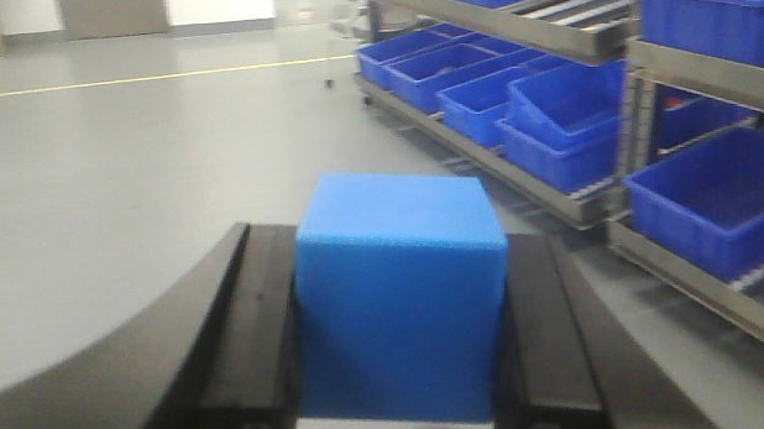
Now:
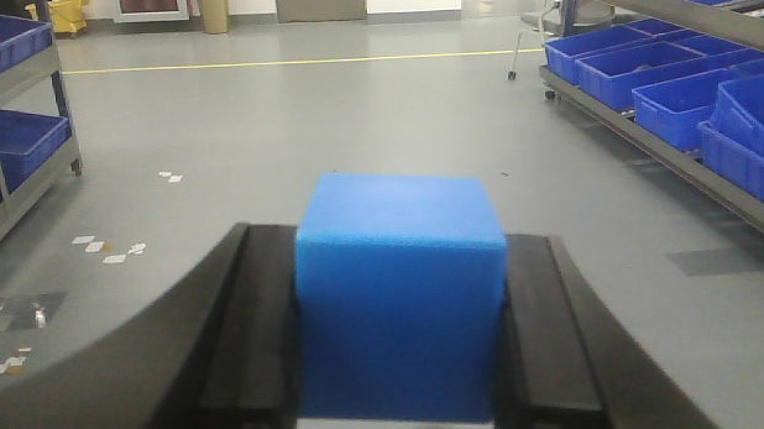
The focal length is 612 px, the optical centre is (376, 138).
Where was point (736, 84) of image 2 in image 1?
[525, 82]
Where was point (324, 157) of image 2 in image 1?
[125, 194]
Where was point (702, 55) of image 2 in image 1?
[495, 54]
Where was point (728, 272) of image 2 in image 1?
hidden
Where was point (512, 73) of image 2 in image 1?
[329, 81]
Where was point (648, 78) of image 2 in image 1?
[450, 80]
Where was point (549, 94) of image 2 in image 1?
[366, 100]
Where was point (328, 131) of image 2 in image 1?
[129, 163]
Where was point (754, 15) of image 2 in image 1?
[531, 17]
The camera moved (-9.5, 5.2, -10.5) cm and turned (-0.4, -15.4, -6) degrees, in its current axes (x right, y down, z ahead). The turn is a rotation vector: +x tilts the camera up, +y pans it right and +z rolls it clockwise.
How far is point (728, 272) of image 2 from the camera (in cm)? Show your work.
In image 1: hidden, so can't triangulate
Depth ≈ 185.1 cm
